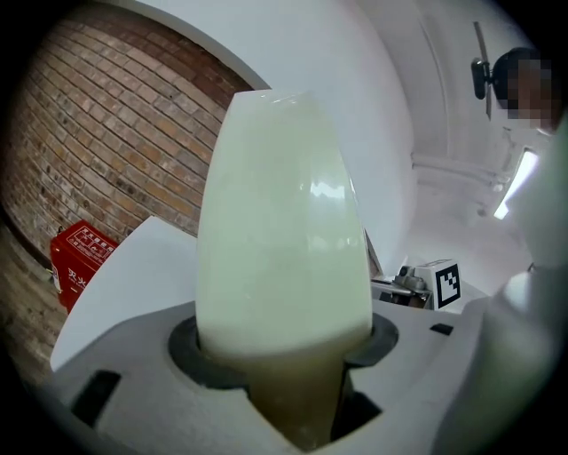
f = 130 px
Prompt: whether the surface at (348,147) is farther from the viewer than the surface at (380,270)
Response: Nope.

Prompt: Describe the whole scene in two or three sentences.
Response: A smooth, pale green tapered object stands in the middle of a fisheye view, rising from a grey mount with dark edges. To the left are a brick-patterned surface and a red box-like object with white writing, while the right side shows white surfaces, a bright light and a small black-and-white square marker. A person's head, with the face pixelated, is partly visible at the upper right.

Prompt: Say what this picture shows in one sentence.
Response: A wide-angle view of a room shows a pale green tapered piece on a grey mount up close, with brick-patterned and white surfaces behind it.

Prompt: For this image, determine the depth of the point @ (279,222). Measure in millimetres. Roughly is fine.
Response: Approx. 68 millimetres.

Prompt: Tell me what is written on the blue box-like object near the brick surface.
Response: It's red, not blue, with white writing on it.

